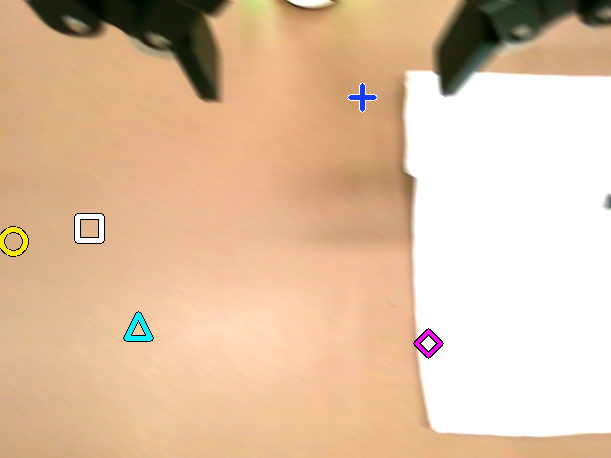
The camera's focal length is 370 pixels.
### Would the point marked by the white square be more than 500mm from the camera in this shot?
Yes.

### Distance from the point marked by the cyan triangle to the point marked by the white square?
Somewhere around 184mm.

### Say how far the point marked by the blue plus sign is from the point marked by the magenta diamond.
About 439mm.

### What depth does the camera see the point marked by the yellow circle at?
About 603mm.

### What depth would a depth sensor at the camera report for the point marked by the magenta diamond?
The depth is 593mm.

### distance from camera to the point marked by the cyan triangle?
Around 587mm.

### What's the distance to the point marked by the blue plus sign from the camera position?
That's 667mm.

